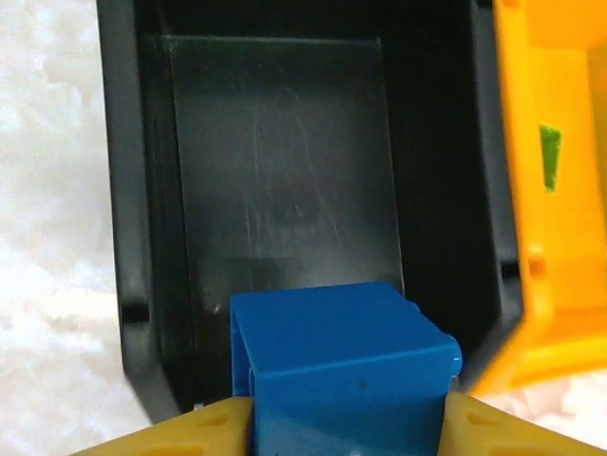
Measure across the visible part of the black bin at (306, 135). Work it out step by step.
Real size ≈ 11.7 cm
Edges: (113, 203), (507, 173)
Apparent size = √((507 - 113)² + (203 - 173)²) = 395 px
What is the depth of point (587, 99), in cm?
24.2
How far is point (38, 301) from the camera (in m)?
0.180
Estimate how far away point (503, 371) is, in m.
0.171
